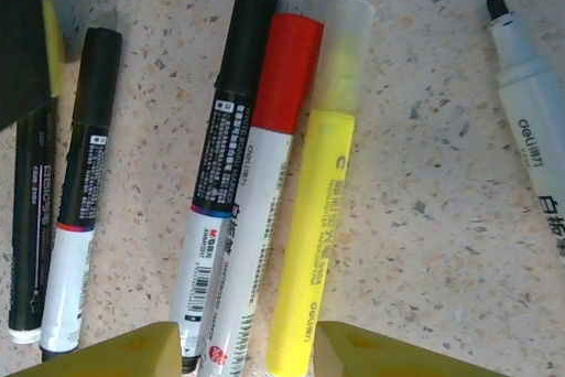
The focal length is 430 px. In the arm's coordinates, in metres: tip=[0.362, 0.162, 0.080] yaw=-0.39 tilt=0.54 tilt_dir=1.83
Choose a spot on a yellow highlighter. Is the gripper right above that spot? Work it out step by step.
Yellow highlighter: at (350, 15)
Going straight down, the gripper lands at: (302, 280)
Offset right in the picture ≈ 0.016 m
Offset up in the picture ≈ 0.085 m
Picture right, in the arm's axes = (cos(yaw), sin(yaw)) = (cos(-0.39), sin(-0.39)) = (0.925, -0.380)
Picture up, in the arm's axes = (-sin(yaw), cos(yaw)) = (0.380, 0.925)
Move = offset right · picture right + offset up · picture up = 0.016 · (0.925, -0.380) + 0.085 · (0.380, 0.925) = (0.047, 0.073) m
New position = tip + move = (0.362, 0.162) + (0.047, 0.073) = (0.409, 0.235) m
Length of the move = √(0.047² + 0.073²) = 0.087 m
Lined up (within 0.02 m)? 0.087 ≥ 0.02, so no
